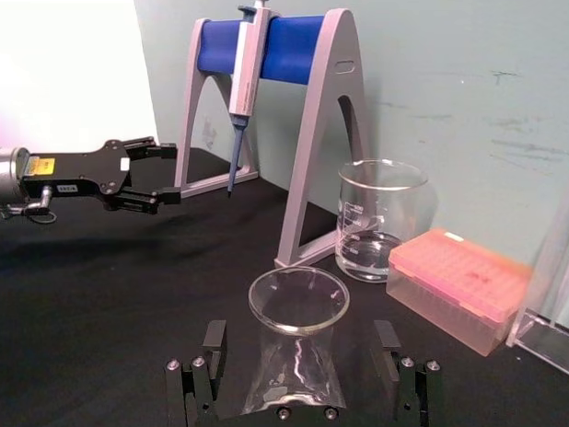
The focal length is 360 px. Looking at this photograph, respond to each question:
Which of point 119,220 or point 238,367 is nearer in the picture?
point 238,367

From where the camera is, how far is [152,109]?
1060mm

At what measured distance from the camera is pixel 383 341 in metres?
0.147

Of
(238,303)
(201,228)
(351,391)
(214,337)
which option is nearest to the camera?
(214,337)

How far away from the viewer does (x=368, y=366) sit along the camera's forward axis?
0.997 feet

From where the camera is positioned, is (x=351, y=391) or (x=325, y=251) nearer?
(x=351, y=391)

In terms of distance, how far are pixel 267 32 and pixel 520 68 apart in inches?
10.20

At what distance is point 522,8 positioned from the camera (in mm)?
302

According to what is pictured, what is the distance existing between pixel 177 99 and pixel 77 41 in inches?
11.04

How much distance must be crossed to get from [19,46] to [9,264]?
661mm

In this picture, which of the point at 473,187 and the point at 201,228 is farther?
the point at 201,228

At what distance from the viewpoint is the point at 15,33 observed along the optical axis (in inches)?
32.20

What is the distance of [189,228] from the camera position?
51.3 centimetres

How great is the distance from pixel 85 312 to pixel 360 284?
0.288m

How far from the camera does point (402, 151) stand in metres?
0.434

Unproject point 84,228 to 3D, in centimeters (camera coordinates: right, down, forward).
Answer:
(-28.5, 2.2, 51.1)

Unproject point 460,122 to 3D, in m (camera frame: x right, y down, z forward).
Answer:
(0.180, -0.093, 0.370)

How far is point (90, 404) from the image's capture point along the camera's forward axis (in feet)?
0.885

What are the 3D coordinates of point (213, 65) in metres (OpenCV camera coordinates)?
(-0.102, -0.210, 0.515)

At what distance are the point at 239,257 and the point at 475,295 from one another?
261 mm

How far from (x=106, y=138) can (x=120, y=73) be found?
7.20 inches

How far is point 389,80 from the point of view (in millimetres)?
421

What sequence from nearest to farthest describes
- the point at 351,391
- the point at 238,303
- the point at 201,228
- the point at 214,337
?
the point at 214,337
the point at 351,391
the point at 238,303
the point at 201,228
